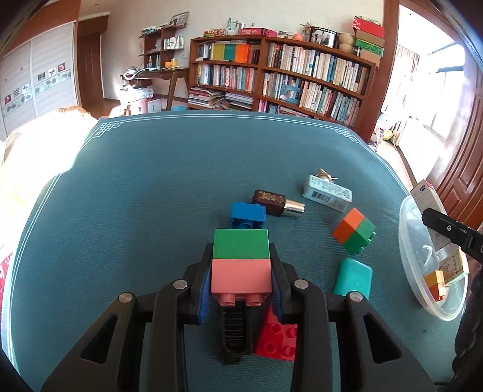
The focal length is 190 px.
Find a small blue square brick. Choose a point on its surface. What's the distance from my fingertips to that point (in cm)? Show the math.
Where the fingertips would meet: at (238, 249), depth ≈ 13.1 cm
Small blue square brick: at (245, 215), depth ≈ 16.9 cm
Ahead = object depth - fingertip depth = 16.9 - 13.1 = 3.8 cm
Right of the fingertips ≈ 0.7 cm
Down from the fingertips ≈ -2.2 cm
Total distance = √(ahead² + right² + down²) = √(3.8² + 0.7² + (-2.2)²) = 4.4 cm
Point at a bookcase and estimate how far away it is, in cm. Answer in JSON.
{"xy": [208, 74], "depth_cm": 146.5}
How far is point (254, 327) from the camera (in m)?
0.12
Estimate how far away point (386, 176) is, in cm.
31.7
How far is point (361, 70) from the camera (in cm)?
77.5
